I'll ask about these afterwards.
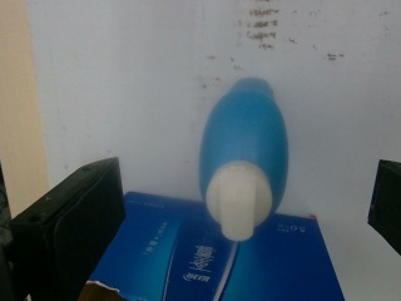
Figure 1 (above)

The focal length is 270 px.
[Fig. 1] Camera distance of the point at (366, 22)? approximately 26 centimeters
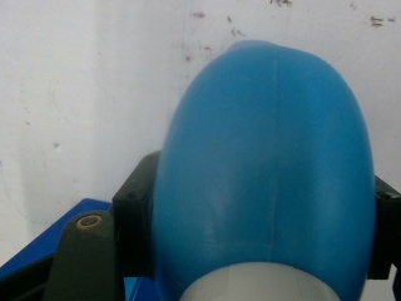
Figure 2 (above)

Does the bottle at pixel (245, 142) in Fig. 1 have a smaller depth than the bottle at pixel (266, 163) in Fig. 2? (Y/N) N
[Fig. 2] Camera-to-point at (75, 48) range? approximately 23 centimeters
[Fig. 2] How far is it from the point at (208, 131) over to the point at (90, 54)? approximately 19 centimeters
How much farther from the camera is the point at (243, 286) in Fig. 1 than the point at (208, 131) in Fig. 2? 15 centimeters
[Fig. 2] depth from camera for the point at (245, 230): approximately 6 centimeters
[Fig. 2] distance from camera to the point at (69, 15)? approximately 22 centimeters
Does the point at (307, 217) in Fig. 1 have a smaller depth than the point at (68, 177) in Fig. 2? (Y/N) N
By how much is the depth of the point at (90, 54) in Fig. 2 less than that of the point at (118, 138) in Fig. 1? 12 centimeters
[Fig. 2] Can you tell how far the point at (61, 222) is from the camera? approximately 24 centimeters
